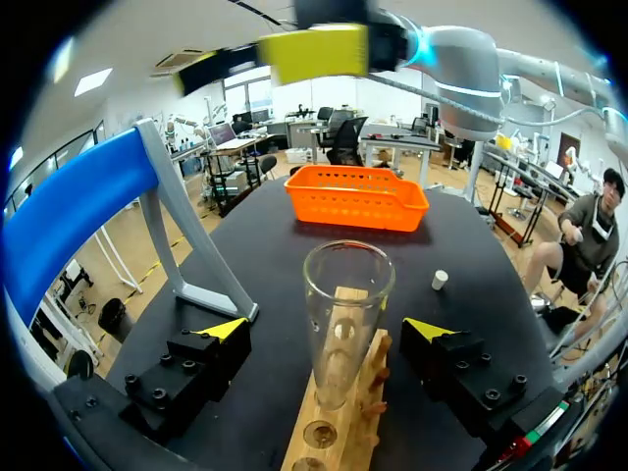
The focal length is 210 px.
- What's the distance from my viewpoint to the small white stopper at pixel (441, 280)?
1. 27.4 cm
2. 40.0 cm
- 1
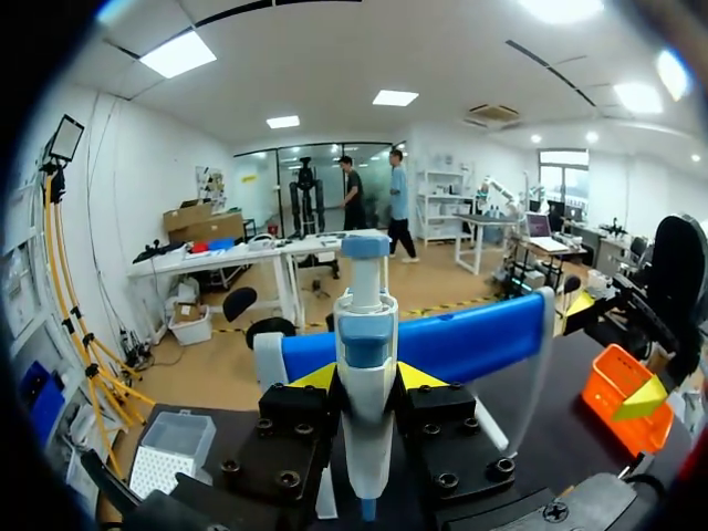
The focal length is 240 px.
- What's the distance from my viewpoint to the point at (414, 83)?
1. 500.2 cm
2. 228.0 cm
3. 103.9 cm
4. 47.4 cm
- 2
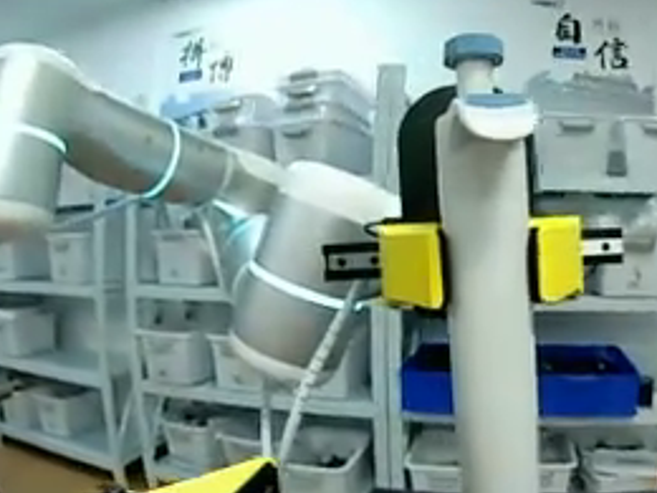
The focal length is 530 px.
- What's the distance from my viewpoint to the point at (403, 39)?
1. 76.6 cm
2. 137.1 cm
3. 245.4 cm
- 3
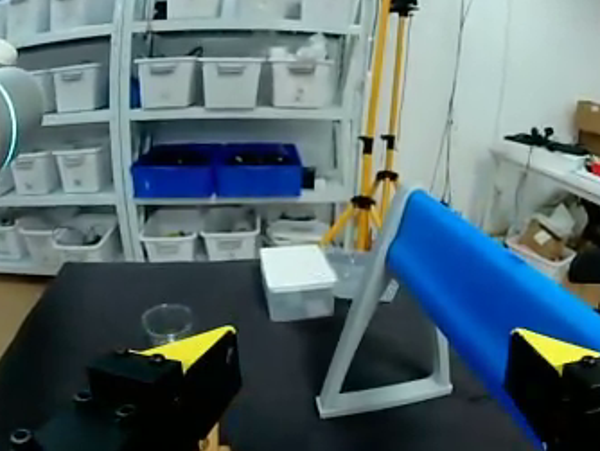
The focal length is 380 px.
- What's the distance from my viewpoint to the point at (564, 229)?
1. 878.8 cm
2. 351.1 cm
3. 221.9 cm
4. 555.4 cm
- 3
